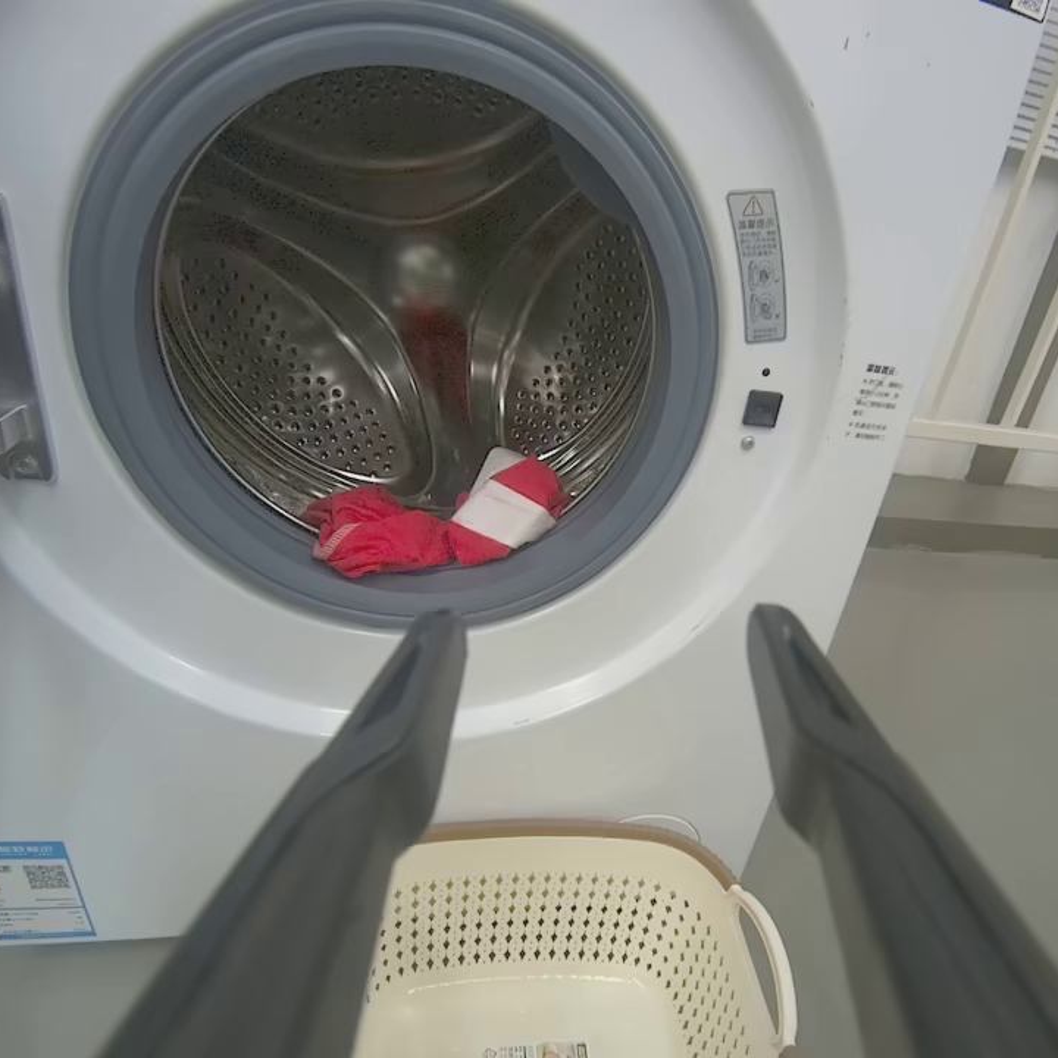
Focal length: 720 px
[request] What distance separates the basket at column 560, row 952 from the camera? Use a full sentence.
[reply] From the lens, the basket at column 560, row 952 is about 23.3 inches away.
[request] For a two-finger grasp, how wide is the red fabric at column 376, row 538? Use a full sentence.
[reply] A gripper closing on the red fabric at column 376, row 538 needs an opening of about 3.3 inches.
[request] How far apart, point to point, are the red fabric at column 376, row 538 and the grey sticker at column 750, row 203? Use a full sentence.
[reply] The estimated distance from the grey sticker at column 750, row 203 to the red fabric at column 376, row 538 is 12.1 inches.
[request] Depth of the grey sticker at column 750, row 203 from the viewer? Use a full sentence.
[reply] From the lens, the grey sticker at column 750, row 203 is about 15.1 inches away.
